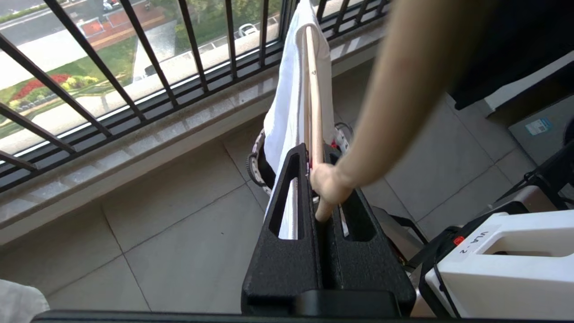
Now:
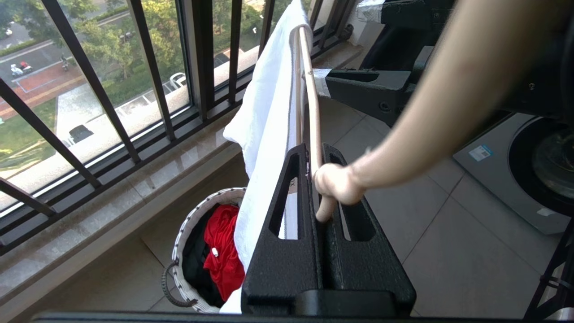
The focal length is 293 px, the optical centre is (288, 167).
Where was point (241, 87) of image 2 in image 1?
hidden
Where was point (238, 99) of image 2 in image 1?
hidden
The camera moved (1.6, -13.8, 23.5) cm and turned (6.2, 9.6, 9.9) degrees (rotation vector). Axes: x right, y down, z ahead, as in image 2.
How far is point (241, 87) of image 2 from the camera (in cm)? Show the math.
In image 1: hidden, so can't triangulate
Depth by eye ≈ 91.8 cm
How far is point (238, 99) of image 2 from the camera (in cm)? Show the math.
In image 1: hidden, so can't triangulate
Depth by eye ≈ 91.5 cm
